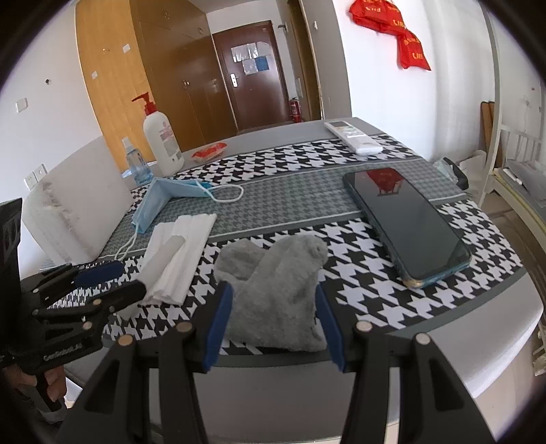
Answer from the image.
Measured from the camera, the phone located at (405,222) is 16 cm away.
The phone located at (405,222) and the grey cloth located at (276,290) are 13 cm apart.
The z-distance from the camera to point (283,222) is 21 cm.
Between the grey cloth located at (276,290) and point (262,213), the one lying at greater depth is point (262,213).
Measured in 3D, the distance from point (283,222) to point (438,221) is 16 cm.
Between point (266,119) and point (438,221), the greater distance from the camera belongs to point (266,119).
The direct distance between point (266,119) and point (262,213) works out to 379 cm.
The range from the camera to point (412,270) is 12 cm.
